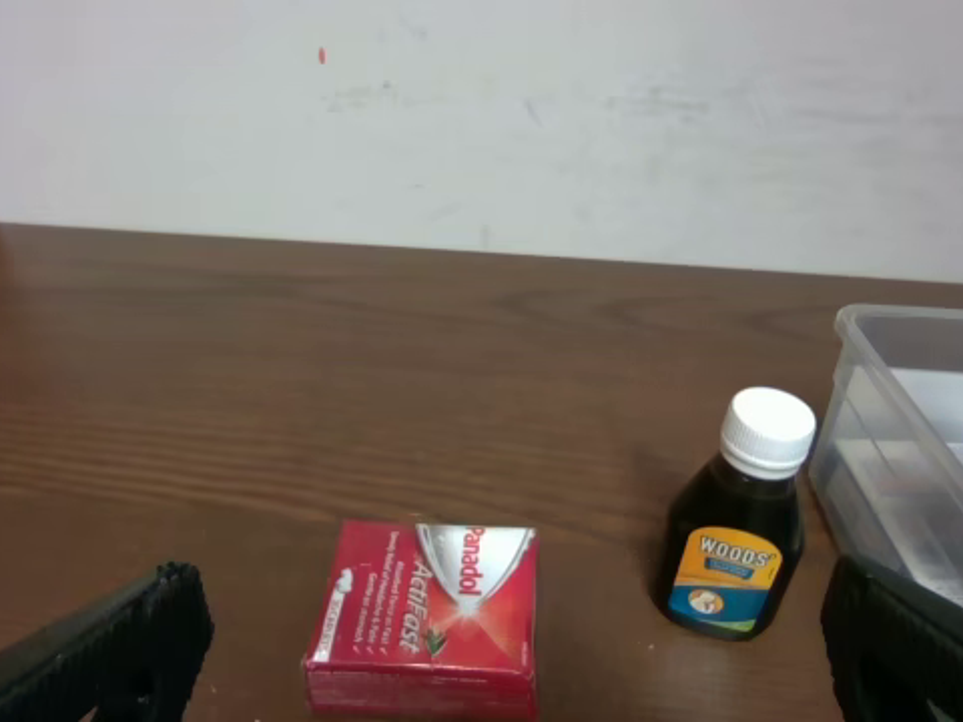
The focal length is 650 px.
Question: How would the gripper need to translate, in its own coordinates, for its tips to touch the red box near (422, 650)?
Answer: The red box near (422, 650) is 2.8 cm left, 12.7 cm down and 9.6 cm forward.

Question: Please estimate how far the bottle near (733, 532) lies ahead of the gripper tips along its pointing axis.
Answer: Something like 12.3 cm.

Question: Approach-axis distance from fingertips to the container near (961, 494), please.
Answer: 13.4 cm in the pointing direction.

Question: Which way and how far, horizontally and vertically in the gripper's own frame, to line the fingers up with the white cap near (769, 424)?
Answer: To center the white cap near (769, 424) on the tool axis, the gripper moves 9.5 cm right and 4.8 cm down.

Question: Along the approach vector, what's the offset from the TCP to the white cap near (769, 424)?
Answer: Approximately 12.6 cm.

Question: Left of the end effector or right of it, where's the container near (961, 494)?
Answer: It's right for the container near (961, 494).

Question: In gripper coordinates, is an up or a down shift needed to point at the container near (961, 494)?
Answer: In the end effector's frame, the vertical direction toward the container near (961, 494) is down.

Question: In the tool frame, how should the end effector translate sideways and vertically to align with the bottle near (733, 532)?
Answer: Aligning the claw with the bottle near (733, 532) in gripper coordinates takes 8.9 cm right and 9.4 cm down.

